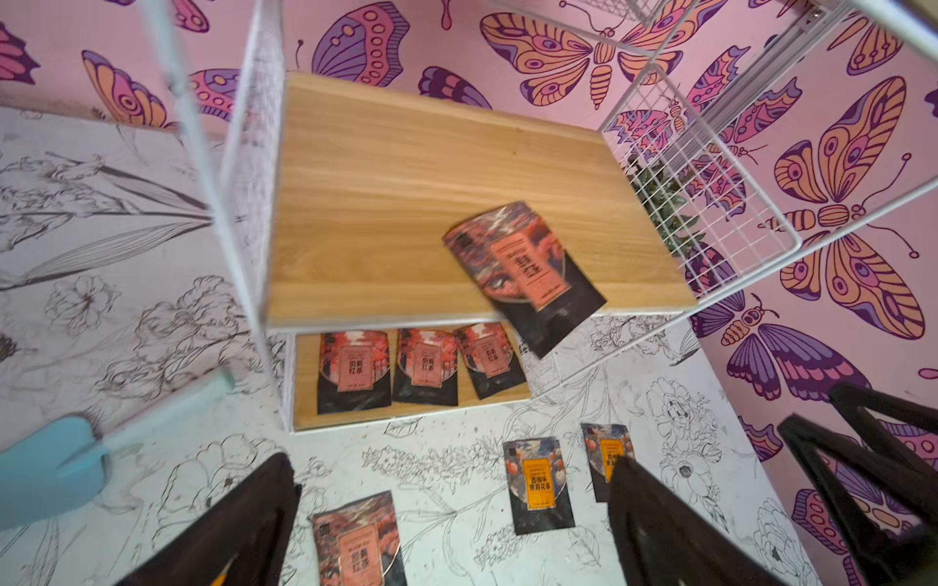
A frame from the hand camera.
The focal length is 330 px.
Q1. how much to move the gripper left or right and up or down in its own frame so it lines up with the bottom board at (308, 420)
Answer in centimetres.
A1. left: 14.7 / down: 17.5

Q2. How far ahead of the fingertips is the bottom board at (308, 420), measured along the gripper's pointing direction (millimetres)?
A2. 179

